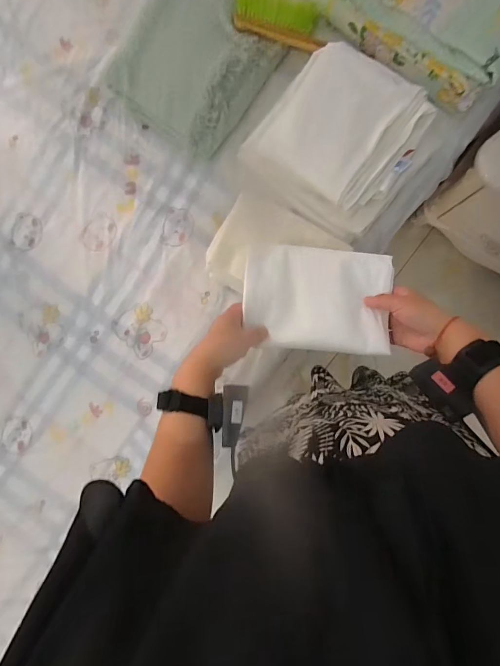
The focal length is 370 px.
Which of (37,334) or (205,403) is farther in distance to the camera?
(37,334)

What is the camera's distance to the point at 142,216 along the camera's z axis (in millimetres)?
833

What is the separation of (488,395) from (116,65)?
3.003 feet

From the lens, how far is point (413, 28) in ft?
2.214

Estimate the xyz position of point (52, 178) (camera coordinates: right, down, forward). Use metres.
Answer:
(-0.459, -0.363, 0.851)

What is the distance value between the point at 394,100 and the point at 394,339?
1.421 feet

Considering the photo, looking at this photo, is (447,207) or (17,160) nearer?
(17,160)

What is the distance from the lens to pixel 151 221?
0.830m

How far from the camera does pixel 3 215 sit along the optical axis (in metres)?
0.869

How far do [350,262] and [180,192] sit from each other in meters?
0.473

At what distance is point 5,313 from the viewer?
87.9 cm

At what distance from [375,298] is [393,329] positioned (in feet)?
0.188

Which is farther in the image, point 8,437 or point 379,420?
point 8,437

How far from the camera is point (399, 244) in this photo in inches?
50.39

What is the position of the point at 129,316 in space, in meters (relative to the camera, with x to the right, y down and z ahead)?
(-0.271, -0.039, 0.837)

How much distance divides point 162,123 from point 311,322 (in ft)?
1.924

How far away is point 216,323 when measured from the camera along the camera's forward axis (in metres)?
0.489

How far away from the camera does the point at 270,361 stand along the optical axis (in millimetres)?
816

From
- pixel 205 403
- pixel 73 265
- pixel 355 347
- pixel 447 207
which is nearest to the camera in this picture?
pixel 205 403

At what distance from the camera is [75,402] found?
856mm

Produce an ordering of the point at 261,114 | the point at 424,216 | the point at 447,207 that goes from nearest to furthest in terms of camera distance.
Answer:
1. the point at 261,114
2. the point at 447,207
3. the point at 424,216

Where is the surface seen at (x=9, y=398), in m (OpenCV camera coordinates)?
(-0.564, 0.153, 0.885)

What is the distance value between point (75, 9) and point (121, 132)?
11.69 inches
